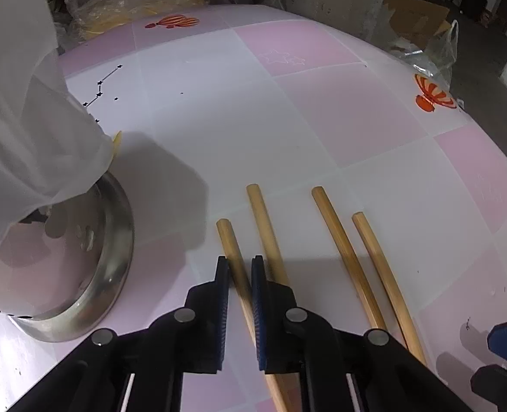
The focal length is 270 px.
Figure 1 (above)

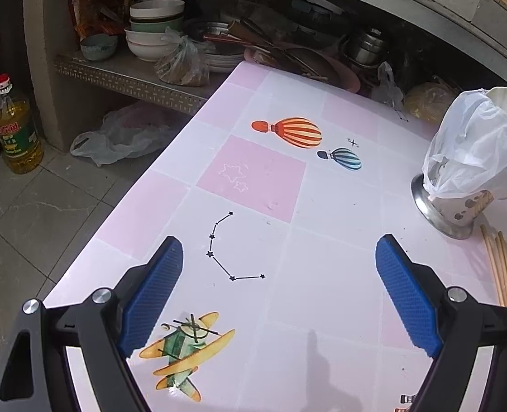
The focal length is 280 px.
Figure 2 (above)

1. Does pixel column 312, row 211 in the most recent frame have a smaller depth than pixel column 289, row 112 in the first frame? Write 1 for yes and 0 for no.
0
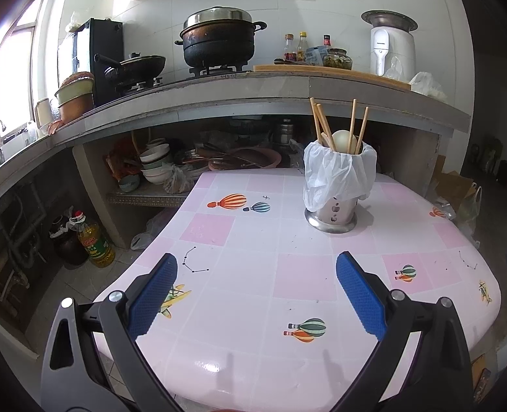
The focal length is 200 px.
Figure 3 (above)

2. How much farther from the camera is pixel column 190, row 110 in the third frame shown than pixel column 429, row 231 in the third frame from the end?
35.8 cm
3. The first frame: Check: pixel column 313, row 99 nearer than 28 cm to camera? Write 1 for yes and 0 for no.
1
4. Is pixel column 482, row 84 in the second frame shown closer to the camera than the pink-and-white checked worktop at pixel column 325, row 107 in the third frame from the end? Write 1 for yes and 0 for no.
0
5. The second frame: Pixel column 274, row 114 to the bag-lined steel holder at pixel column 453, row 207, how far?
26.7 cm
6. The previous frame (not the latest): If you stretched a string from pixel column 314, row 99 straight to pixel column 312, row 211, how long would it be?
21.5 cm
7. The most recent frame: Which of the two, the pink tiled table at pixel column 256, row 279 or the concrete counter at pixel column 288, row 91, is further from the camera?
the concrete counter
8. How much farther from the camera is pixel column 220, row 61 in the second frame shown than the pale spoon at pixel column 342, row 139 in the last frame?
25.1 cm
